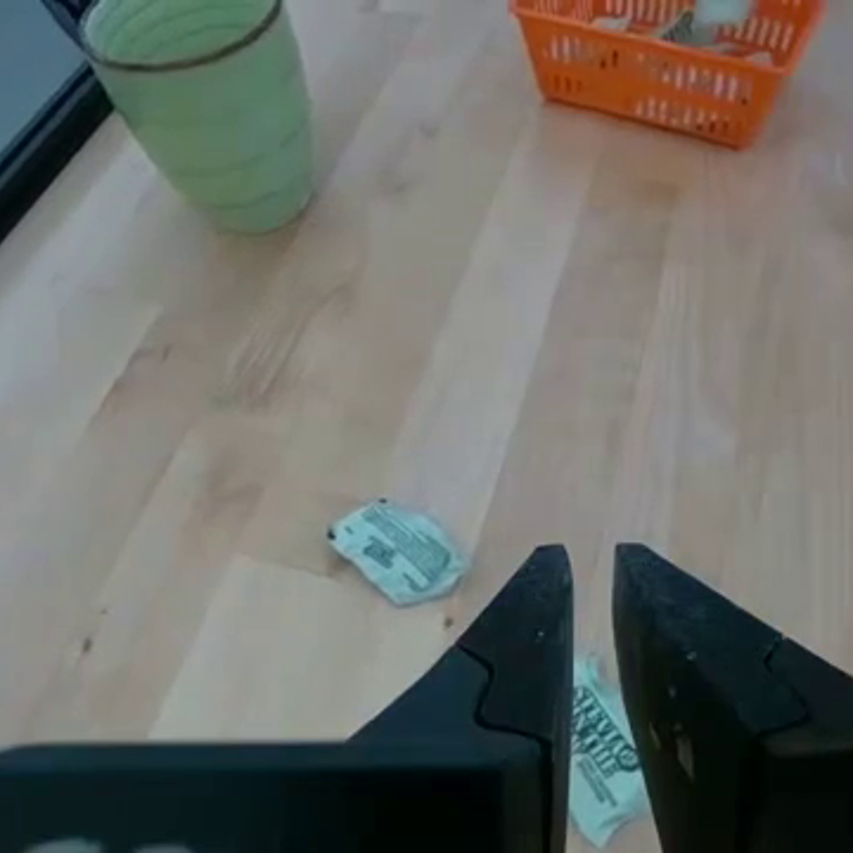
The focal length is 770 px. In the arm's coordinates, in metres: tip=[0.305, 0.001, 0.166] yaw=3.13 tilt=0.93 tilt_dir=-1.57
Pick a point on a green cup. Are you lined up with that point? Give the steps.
Green cup: pixel (219, 74)
Going straight down, the gripper lands at: (552, 779)
Offset right in the image ≈ -0.133 m
Offset up in the image ≈ 0.253 m
Image right, in the arm's axes = (cos(yaw), sin(yaw)) = (cos(3.13), sin(3.13)) = (-1.000, 0.012)
Image up, in the arm's axes = (-sin(yaw), cos(yaw)) = (-0.012, -1.000)
Move = offset right × image right + offset up × image up = -0.133 × (-1.000, 0.012) + 0.253 × (-0.012, -1.000) = (0.130, -0.255) m
Goal = tip + move = (0.305, 0.001) + (0.130, -0.255) = (0.435, -0.254) m
Length of the move = √(0.130² + (-0.255)²) = 0.286 m
Lined up (within 0.02 m)? 0.286 ≥ 0.02, so no
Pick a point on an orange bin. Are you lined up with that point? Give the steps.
Orange bin: pixel (693, 91)
Going straight down, the gripper lands at: (552, 779)
Offset right in the image ≈ 0.079 m
Offset up in the image ≈ 0.317 m
Image right, in the arm's axes = (cos(yaw), sin(yaw)) = (cos(3.13), sin(3.13)) = (-1.000, 0.012)
Image up, in the arm's axes = (-sin(yaw), cos(yaw)) = (-0.012, -1.000)
Move = offset right × image right + offset up × image up = 0.079 × (-1.000, 0.012) + 0.317 × (-0.012, -1.000) = (-0.083, -0.316) m
Goal = tip + move = (0.305, 0.001) + (-0.083, -0.316) = (0.222, -0.315) m
Length of the move = √((-0.083)² + (-0.316)²) = 0.327 m
Lined up (within 0.02 m)? 0.327 ≥ 0.02, so no
